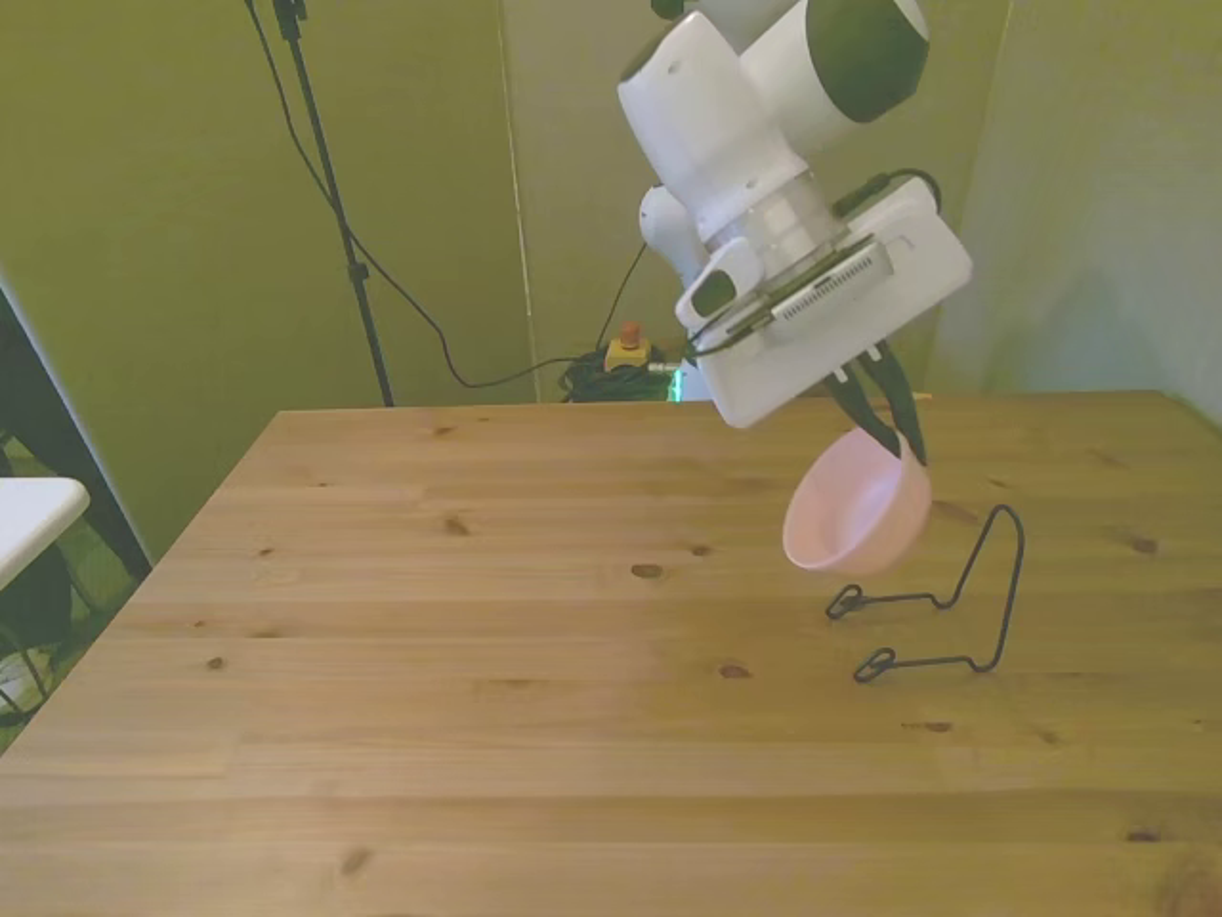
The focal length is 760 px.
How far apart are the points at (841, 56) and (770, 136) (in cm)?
6.9
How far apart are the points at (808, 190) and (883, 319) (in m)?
0.10
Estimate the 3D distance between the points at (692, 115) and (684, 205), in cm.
6.1
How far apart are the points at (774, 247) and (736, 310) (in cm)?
4.9
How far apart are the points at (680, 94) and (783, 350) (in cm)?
18.1
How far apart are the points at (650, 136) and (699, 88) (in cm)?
4.4
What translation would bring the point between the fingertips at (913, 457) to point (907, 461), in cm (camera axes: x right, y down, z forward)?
-0.8, 0.3, -1.0
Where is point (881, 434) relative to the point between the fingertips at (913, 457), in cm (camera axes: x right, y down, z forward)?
-2.9, -1.7, -1.3
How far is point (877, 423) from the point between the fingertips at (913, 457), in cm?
4.3
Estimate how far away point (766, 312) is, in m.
0.53
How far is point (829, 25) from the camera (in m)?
0.49
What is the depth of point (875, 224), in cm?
50.8
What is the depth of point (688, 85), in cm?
47.6
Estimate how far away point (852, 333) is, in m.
0.53
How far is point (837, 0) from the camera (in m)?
0.48
